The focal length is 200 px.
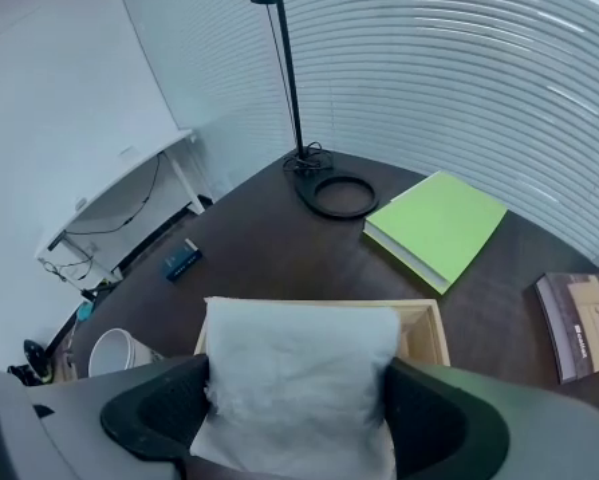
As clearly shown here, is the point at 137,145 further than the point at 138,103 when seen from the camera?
Yes

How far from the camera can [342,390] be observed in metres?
0.067

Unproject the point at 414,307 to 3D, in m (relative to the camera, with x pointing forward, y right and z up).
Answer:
(0.166, 0.107, -0.061)

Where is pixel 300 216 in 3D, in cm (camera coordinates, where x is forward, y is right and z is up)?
(39.1, 0.3, 4.6)

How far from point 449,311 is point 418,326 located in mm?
90

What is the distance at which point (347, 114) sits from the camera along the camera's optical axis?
559mm

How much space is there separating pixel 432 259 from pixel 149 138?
1681 mm

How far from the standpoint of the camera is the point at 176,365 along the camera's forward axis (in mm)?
61

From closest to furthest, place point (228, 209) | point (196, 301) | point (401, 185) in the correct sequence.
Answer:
point (196, 301), point (401, 185), point (228, 209)

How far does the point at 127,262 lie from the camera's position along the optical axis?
1.305m

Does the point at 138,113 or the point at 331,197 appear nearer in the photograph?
the point at 331,197

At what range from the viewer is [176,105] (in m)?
1.059

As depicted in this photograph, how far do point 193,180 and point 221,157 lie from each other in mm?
508

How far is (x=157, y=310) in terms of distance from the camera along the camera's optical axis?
0.295 meters

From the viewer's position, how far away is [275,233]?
371mm

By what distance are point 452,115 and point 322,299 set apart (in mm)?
512

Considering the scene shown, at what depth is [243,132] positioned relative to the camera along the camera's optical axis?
2.968 feet

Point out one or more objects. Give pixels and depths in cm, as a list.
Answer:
- tissues (294,377): 6.9 cm
